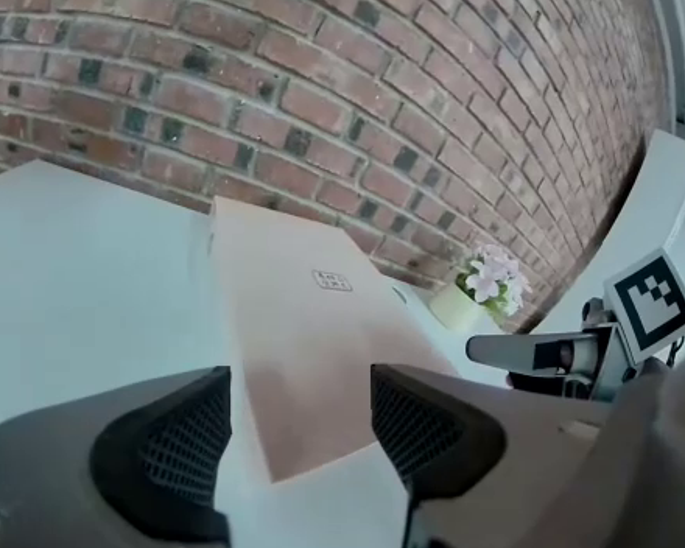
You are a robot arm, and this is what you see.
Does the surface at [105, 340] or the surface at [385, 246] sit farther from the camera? The surface at [385, 246].
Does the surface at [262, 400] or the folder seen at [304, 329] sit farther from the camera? The folder seen at [304, 329].
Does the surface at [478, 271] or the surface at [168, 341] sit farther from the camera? The surface at [478, 271].
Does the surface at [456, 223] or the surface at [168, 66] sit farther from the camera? The surface at [456, 223].
